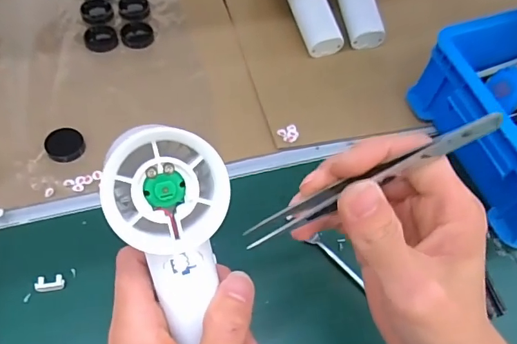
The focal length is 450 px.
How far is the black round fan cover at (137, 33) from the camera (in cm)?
42.4
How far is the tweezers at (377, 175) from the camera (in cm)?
21.2
